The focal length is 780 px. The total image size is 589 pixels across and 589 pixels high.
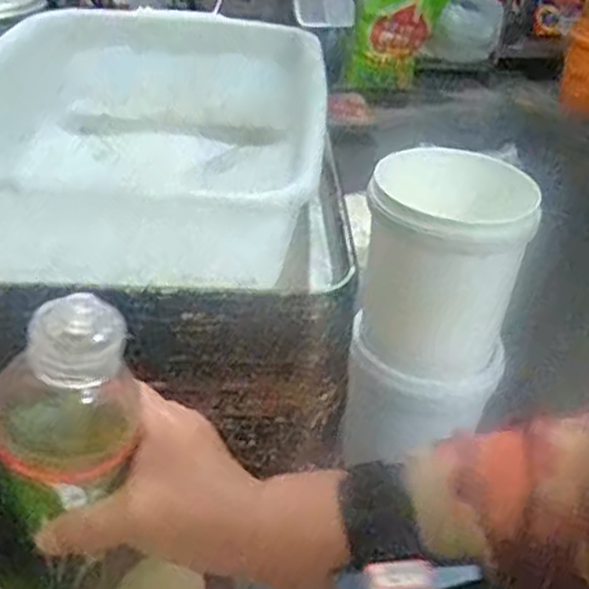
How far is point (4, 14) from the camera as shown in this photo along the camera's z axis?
2076 millimetres

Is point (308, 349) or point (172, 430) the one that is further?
point (308, 349)

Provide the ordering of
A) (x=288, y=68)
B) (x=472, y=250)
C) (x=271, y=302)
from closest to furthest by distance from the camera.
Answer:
(x=271, y=302) → (x=288, y=68) → (x=472, y=250)

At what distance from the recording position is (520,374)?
1517 mm

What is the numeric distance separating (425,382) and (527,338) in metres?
0.214

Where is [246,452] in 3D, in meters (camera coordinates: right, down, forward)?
(-0.037, 0.120, 0.602)

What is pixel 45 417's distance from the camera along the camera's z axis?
0.366 metres

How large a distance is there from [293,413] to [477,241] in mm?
792

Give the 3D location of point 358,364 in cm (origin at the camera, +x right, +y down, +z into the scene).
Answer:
(12.1, 13.3, 147.5)

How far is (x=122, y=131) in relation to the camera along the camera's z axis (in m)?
0.730

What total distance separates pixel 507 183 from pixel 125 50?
2.808ft

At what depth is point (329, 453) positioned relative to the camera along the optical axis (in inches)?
24.69

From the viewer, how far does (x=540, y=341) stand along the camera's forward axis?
1.470 metres

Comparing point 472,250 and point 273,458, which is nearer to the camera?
point 273,458

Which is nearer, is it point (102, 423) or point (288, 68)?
point (102, 423)

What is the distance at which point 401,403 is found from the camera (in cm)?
151.3

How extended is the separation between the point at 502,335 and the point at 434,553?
3.712ft

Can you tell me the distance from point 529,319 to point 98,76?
3.193 ft

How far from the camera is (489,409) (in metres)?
1.560

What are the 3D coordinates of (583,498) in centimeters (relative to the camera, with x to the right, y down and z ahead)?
(13.4, 9.4, 35.9)

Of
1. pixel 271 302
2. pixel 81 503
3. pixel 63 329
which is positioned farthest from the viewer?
pixel 271 302

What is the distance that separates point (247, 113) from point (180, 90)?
7.1 centimetres

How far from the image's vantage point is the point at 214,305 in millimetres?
516
